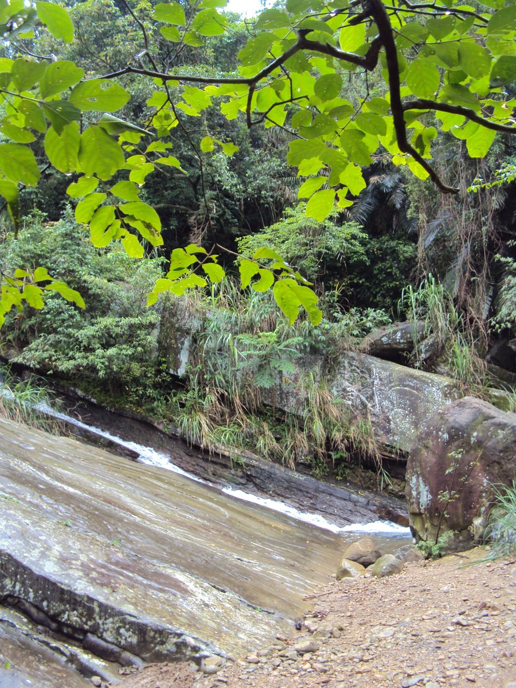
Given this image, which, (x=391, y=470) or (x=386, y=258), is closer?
(x=391, y=470)

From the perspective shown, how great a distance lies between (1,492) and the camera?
3.15 meters

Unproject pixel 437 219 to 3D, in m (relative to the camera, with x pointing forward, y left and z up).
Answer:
(9.85, -3.37, 2.33)

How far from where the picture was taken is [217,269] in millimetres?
1380

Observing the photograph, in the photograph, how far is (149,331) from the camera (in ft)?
28.6

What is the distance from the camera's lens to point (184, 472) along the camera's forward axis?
741 cm

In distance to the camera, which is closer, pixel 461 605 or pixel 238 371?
pixel 461 605

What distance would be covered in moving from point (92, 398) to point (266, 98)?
7.48m

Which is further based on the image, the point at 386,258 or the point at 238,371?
the point at 386,258

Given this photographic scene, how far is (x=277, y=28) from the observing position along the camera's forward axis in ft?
3.48

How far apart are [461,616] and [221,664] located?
126 centimetres

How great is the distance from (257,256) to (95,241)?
0.39 meters

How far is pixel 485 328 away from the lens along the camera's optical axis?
30.4ft

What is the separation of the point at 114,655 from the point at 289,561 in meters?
2.49

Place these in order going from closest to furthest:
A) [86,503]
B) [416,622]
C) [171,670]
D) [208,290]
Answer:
[171,670]
[416,622]
[86,503]
[208,290]

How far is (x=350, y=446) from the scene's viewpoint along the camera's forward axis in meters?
7.90

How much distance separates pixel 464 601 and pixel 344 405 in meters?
5.29

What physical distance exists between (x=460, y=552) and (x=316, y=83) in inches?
162

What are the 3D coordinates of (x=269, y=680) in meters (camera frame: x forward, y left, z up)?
(2.29, -0.05, -1.47)

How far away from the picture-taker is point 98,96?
0.85 meters

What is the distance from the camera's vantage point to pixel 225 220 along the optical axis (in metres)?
12.1

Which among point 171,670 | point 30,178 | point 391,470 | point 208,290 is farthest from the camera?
point 208,290

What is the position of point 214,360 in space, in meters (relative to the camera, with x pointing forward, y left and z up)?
(8.62, 0.71, -0.27)
